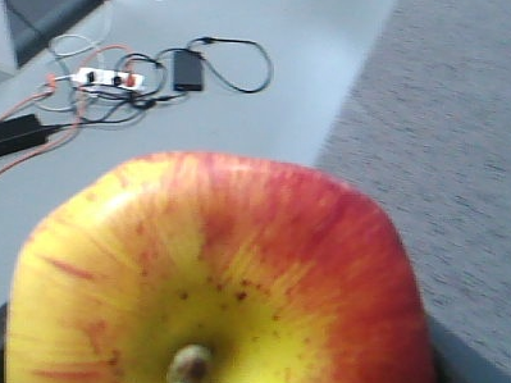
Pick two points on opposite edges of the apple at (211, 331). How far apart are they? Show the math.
Physical size: about 6.1 cm
Edge pixels: (7, 331), (427, 331)
Size in pixels = 427 - 7 = 420 px
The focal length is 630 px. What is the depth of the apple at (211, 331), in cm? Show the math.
Depth = focal length * physical size / size in pixels = 630 * 6.1 / 420 = 9.2 cm
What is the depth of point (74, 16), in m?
2.270
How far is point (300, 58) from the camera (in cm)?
222.0
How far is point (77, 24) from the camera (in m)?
2.290
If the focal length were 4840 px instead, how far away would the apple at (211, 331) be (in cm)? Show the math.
Depth = focal length * physical size / size in pixels = 4840 * 6.1 / 420 = 70.3 cm
